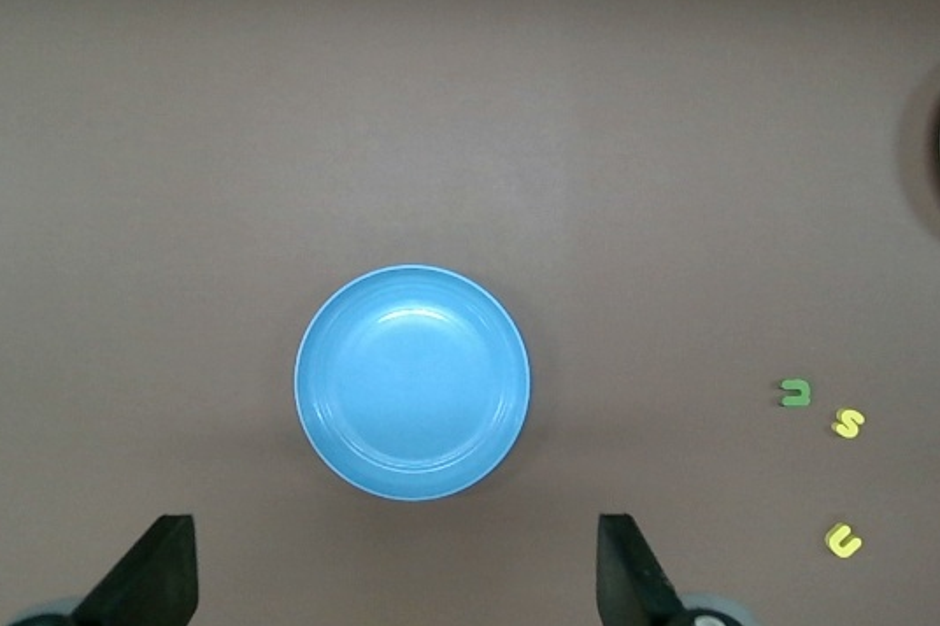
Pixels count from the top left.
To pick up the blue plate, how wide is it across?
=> The real width of the blue plate is roughly 19.7 cm.
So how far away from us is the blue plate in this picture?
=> The z-distance from the camera to the blue plate is 58.7 cm.
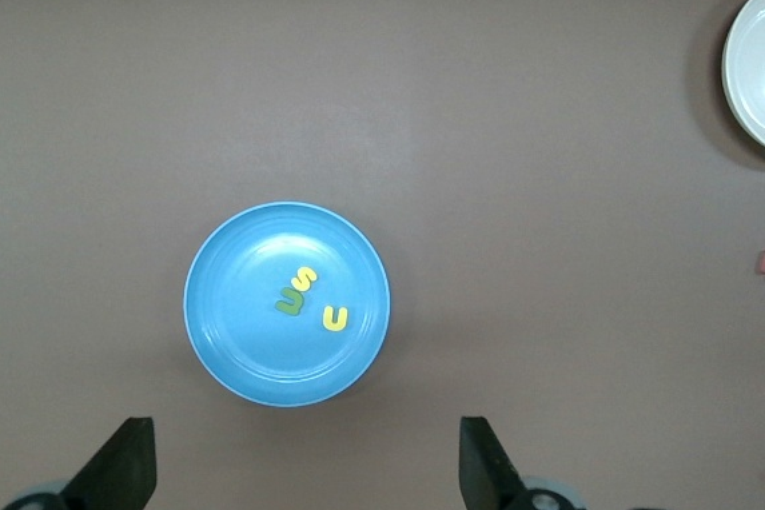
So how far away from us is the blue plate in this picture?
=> The z-distance from the camera to the blue plate is 51.4 cm.
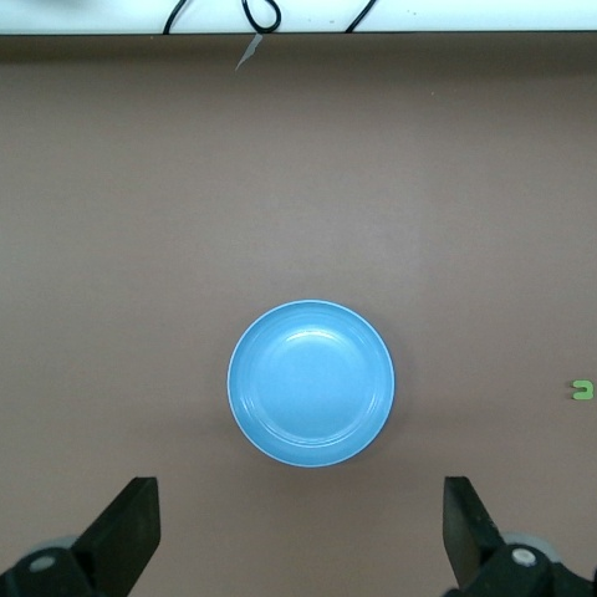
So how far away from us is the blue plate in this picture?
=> The z-distance from the camera to the blue plate is 58.6 cm.
